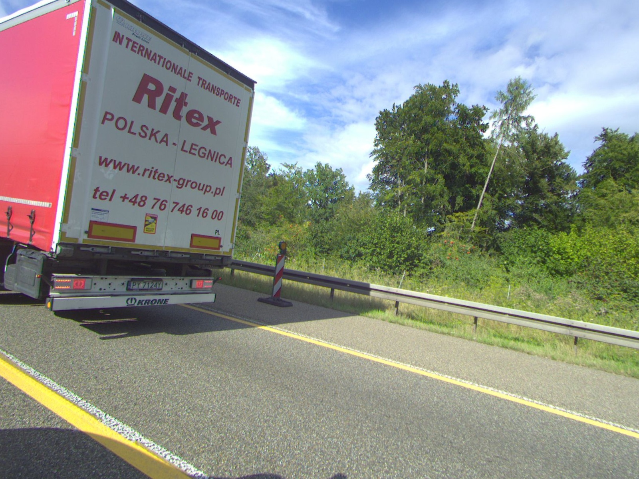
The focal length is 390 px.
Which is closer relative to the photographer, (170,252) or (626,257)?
(170,252)

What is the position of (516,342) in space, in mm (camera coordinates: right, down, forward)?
(4269, 2146, 8230)

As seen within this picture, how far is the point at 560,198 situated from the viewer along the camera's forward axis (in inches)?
2106

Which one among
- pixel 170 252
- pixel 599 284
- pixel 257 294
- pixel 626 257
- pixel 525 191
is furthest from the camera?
pixel 525 191

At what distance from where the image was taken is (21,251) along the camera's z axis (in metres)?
6.02

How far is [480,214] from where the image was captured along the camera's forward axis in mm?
52897

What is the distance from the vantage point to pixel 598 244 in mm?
16809

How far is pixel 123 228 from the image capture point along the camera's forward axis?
16.0ft

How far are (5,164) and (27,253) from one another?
120cm

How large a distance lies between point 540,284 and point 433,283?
482cm

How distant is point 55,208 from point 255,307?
4916 millimetres

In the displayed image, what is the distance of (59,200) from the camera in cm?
452

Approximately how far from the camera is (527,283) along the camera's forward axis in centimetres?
1443

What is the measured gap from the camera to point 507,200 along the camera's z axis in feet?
175

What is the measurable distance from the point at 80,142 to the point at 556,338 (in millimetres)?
10253

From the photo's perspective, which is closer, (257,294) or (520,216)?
(257,294)

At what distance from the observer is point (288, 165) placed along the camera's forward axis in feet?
156

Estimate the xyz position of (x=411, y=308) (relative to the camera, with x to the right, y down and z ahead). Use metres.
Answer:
(2.60, 1.87, 10.91)

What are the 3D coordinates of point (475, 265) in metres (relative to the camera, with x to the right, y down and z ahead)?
(8.70, 1.38, 21.34)

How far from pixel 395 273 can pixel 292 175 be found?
109ft

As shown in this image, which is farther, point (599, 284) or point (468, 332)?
point (599, 284)

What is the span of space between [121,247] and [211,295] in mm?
1820

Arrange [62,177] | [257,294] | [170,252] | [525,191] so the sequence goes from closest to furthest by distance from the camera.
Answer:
[62,177] < [170,252] < [257,294] < [525,191]
